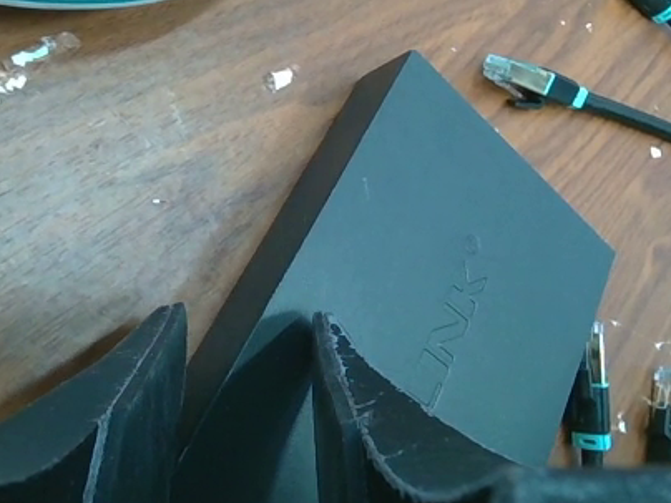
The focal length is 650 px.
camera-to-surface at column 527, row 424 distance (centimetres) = 18.4
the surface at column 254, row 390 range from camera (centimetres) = 13.9
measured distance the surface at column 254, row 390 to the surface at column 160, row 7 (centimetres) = 10.3
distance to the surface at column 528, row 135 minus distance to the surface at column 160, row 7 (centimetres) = 7.4
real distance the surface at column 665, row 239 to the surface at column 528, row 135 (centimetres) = 8.6
